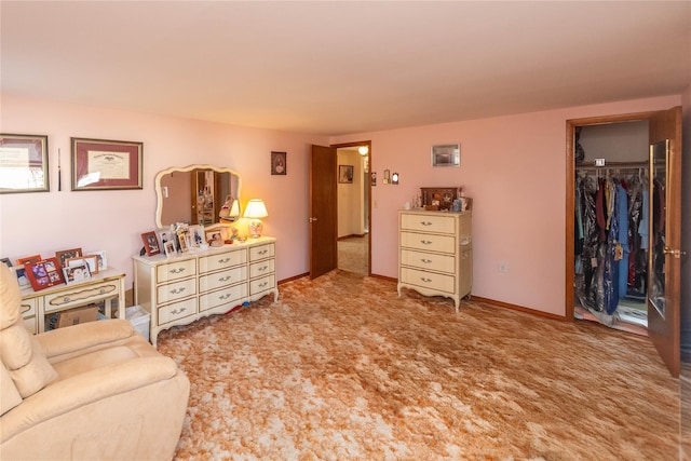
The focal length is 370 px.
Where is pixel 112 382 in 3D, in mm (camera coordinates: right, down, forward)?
(-1022, 669, 1604)

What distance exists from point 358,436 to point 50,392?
150cm

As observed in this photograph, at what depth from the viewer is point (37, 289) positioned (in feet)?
8.83

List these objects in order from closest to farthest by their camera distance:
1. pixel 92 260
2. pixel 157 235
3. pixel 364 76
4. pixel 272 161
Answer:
pixel 364 76 → pixel 92 260 → pixel 157 235 → pixel 272 161

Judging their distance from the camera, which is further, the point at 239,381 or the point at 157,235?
the point at 157,235

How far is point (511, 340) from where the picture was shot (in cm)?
333

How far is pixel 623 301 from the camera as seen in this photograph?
4.23 meters

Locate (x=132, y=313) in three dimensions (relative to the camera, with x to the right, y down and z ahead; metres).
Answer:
(-1.94, 0.76, 3.33)

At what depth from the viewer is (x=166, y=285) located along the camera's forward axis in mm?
3318

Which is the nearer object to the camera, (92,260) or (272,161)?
(92,260)

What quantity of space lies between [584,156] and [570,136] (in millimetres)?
856

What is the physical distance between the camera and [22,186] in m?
2.92

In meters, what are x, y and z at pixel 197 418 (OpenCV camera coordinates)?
(-0.91, 1.15, 2.23)

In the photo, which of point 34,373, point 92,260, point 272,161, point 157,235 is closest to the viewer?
point 34,373

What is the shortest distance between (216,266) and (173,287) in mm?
481

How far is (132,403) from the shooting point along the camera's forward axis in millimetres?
1647

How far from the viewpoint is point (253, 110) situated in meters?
3.58

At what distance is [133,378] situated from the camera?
1.65 meters

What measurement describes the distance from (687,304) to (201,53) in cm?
422

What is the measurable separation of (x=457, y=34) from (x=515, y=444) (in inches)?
86.9

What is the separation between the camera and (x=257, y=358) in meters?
2.99

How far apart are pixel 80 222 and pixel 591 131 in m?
5.48

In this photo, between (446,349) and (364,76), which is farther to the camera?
(446,349)
